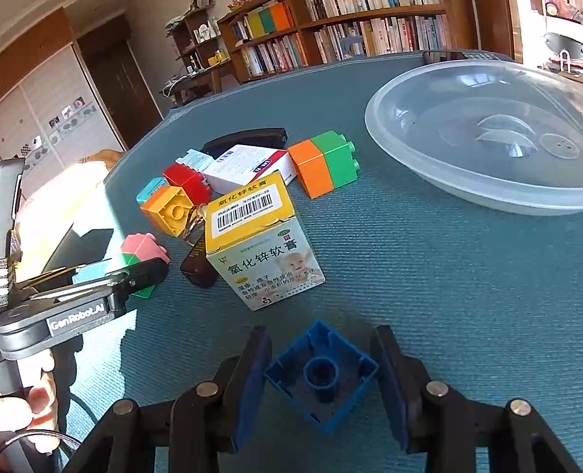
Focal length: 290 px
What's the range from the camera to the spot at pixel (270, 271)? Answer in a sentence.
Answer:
In camera coordinates, the spot at pixel (270, 271) has a depth of 5.5 in.
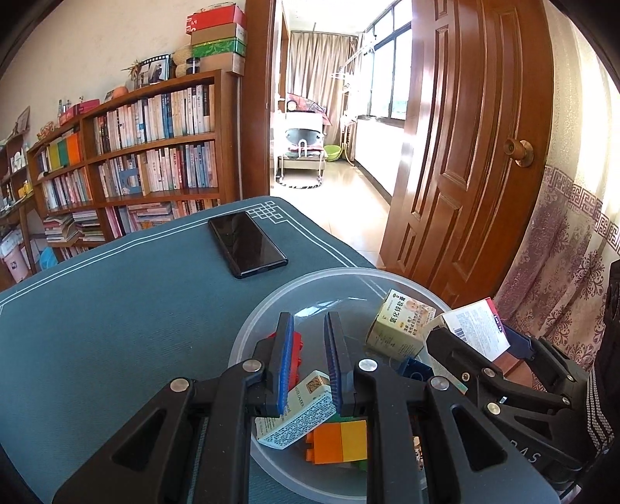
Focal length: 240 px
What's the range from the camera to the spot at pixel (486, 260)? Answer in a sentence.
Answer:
In camera coordinates, the spot at pixel (486, 260) has a depth of 22.4 in.
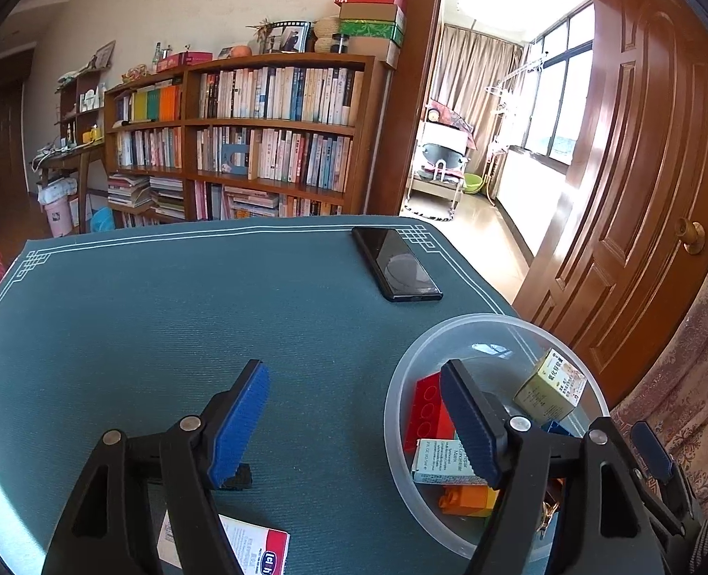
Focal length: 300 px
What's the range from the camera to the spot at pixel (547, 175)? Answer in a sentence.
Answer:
In camera coordinates, the spot at pixel (547, 175) has a depth of 92.3 in.
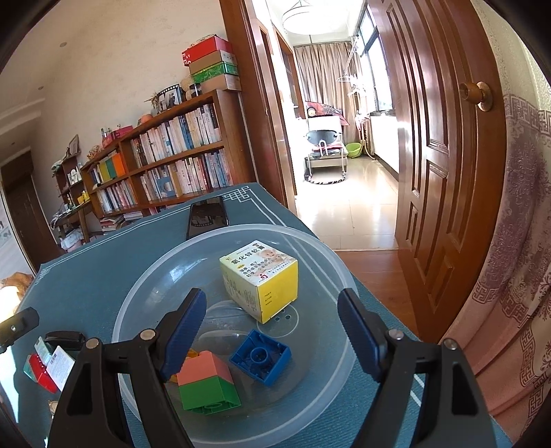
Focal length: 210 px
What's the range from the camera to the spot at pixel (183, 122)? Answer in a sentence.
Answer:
In camera coordinates, the spot at pixel (183, 122) has a depth of 38.3 in.
